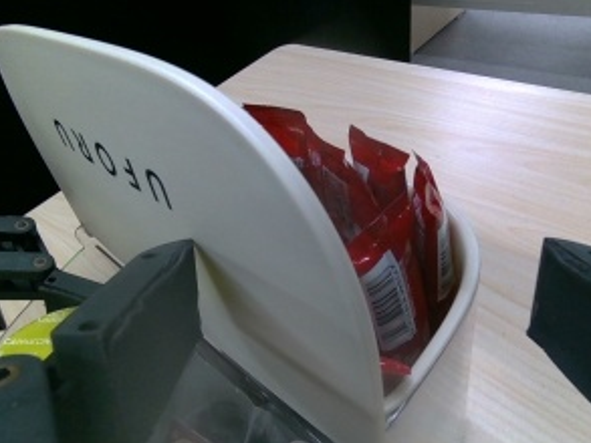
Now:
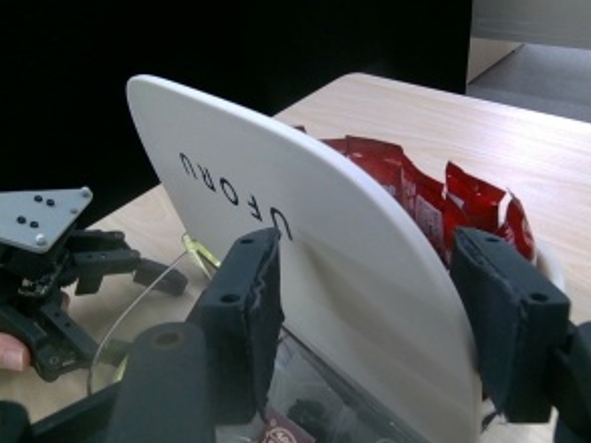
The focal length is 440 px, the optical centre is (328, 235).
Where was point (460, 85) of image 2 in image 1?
[405, 53]
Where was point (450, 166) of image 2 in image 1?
[353, 129]
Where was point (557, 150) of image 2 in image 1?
[493, 112]
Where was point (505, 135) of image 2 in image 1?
[443, 101]
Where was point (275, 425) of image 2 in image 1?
[178, 437]
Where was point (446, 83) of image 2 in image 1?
[390, 52]
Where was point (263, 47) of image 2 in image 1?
[194, 22]
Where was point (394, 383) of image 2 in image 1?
[293, 381]
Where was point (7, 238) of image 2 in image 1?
out of view
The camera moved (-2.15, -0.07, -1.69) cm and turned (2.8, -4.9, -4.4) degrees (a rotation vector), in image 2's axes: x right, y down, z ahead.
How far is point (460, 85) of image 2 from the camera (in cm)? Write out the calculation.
Match in image 1: (405, 53)
Lens distortion: small
With the camera's turn undone = (405, 53) rotated by (-2.8, 4.9, 4.4) degrees = (456, 82)
Disparity in x = 456 − 460 = -4 px, too small to triangulate
Depth by eye ≈ 145.5 cm
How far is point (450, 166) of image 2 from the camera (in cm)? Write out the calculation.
Match in image 1: (353, 129)
Lens distortion: small
With the camera's turn undone = (353, 129) rotated by (-2.8, 4.9, 4.4) degrees = (398, 154)
Disparity in x = 398 − 450 = -52 px
Pixels from centre = 398 − 328 = 70 px
Depth = (focal length × move right − pixels from centre × move ahead) / disparity = (440 × (-2.15) − 70 × (-1.69)) / (-52) = (-946 − (-118.3)) / (-52) = -827.7 / (-52) = 15.9 cm
